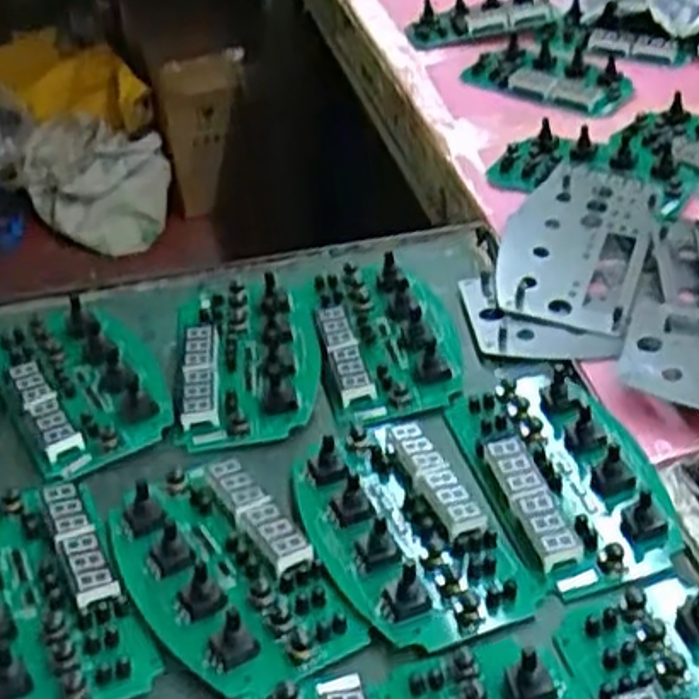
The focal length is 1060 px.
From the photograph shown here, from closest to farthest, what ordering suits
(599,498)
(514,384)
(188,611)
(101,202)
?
1. (188,611)
2. (599,498)
3. (514,384)
4. (101,202)

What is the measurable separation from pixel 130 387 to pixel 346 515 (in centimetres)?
16.3

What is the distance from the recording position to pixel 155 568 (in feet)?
1.658

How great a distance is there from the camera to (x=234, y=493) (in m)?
0.538

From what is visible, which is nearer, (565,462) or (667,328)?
(565,462)

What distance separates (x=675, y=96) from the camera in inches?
34.36

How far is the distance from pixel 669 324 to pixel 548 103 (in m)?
0.367

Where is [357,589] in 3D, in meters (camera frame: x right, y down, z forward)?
(0.004, 0.111, 0.495)

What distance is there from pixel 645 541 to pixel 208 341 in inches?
11.19

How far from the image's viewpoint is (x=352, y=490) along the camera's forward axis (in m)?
0.526

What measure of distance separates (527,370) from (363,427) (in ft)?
0.350

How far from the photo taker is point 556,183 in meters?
0.769

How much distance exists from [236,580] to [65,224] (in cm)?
140.5

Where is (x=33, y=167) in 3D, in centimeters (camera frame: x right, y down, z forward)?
(-51.8, -29.8, 173.9)

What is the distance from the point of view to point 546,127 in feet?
2.726

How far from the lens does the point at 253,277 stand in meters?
0.705

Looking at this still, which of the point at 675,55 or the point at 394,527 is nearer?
the point at 394,527

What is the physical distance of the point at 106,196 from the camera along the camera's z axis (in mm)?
1795

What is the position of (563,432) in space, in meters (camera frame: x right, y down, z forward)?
(0.115, 0.044, 0.567)

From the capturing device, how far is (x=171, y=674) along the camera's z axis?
0.465 metres

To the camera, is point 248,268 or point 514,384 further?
point 248,268

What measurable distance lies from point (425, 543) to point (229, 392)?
16.0 centimetres

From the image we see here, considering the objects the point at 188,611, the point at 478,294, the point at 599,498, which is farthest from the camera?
the point at 478,294
